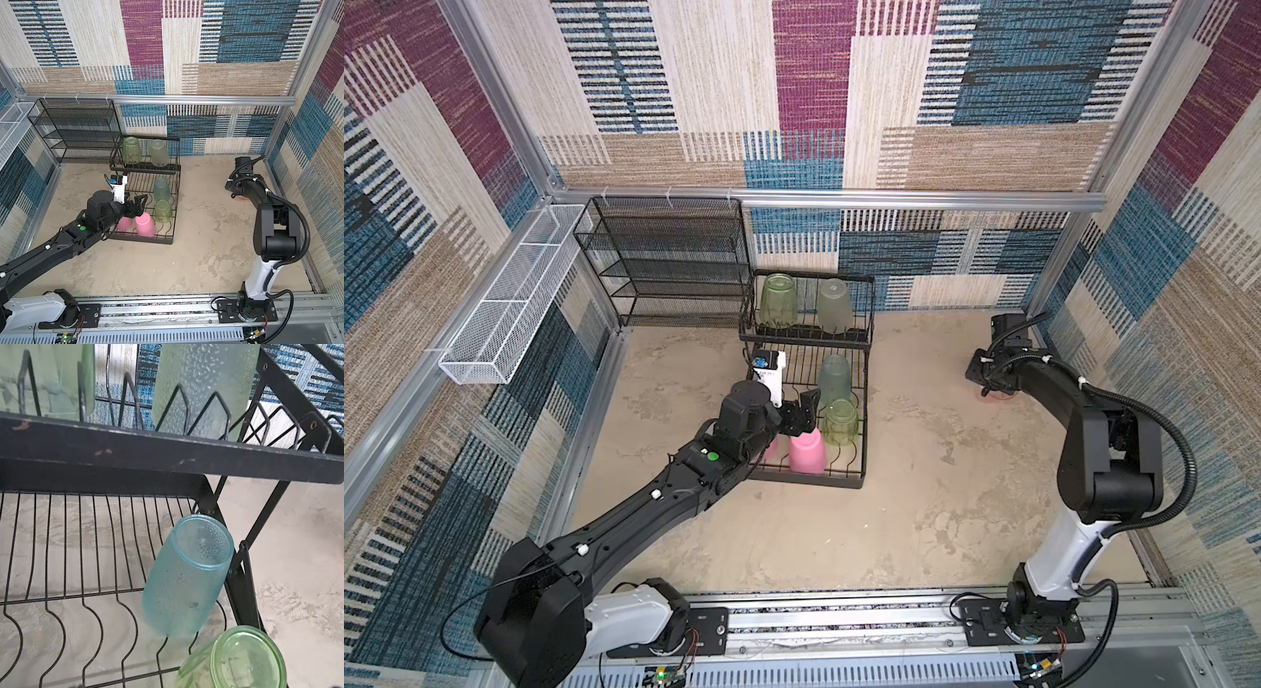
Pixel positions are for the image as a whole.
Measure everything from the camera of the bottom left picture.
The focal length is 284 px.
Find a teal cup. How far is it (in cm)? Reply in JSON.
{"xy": [187, 577], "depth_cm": 24.3}
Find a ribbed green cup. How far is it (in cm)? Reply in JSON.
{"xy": [231, 687], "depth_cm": 21.1}
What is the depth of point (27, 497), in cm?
37.6
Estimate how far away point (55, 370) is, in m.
0.161
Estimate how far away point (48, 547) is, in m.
0.344
